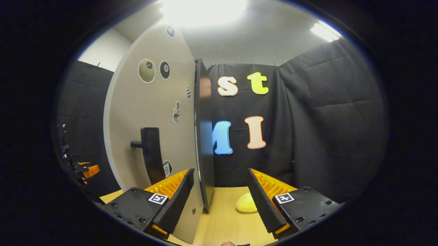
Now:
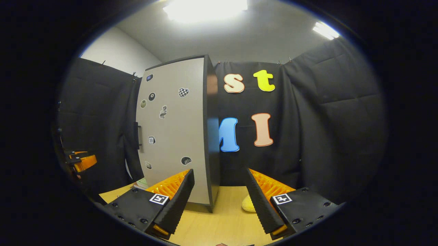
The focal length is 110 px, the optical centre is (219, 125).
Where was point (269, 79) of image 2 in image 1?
[262, 81]
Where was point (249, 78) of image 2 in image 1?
[243, 80]
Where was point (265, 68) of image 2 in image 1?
[259, 70]
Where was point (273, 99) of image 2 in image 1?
[266, 102]
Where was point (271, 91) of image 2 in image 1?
[265, 93]
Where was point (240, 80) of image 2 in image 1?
[234, 82]
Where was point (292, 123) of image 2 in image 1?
[286, 126]
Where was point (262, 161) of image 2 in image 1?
[255, 163]
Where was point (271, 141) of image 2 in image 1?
[264, 144]
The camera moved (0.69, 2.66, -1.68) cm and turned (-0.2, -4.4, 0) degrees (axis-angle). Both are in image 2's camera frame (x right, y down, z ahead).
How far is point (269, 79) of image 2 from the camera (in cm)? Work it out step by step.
Same point in image 1: (262, 81)
Lens distortion: too large to triangulate
Depth by eye: about 96.7 cm
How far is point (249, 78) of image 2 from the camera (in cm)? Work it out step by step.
Same point in image 1: (243, 80)
Lens distortion: too large to triangulate
Depth by eye: about 100.3 cm
